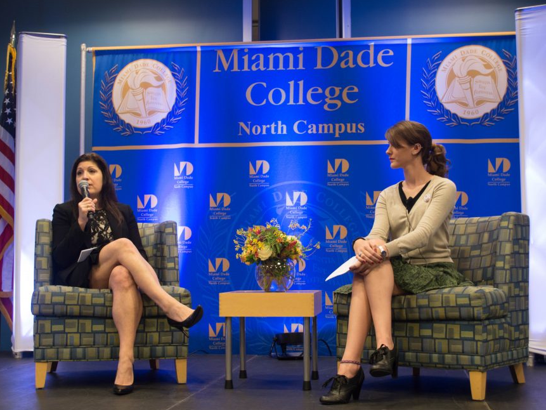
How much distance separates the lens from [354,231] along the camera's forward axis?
16.0ft

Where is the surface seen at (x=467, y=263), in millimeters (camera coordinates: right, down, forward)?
(975, 291, 3472)

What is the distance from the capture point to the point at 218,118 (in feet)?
16.6

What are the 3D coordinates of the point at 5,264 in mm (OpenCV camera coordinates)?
(-1893, 419, 4998)

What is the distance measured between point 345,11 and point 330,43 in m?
0.39

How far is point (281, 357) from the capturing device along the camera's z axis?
14.9 feet

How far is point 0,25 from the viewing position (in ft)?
18.9

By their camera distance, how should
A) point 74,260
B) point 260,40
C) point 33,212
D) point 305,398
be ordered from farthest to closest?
point 260,40, point 33,212, point 74,260, point 305,398

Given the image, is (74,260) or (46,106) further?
(46,106)

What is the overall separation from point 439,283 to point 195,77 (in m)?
2.73

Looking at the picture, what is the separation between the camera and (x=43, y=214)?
4.72 meters

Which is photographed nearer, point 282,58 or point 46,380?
point 46,380

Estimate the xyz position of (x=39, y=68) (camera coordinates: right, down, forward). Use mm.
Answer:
(-1601, -938, 4834)

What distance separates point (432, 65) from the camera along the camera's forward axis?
4.86 metres

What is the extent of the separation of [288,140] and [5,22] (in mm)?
2630

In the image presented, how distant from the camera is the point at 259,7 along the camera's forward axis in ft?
18.7

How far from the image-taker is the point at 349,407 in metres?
2.78

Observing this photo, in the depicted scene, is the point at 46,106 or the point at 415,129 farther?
the point at 46,106

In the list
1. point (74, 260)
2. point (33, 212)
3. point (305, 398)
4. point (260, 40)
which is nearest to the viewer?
point (305, 398)

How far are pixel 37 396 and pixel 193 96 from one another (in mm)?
2611

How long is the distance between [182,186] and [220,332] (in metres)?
1.07

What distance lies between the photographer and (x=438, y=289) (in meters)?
3.06

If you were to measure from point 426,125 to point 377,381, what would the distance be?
2041 mm
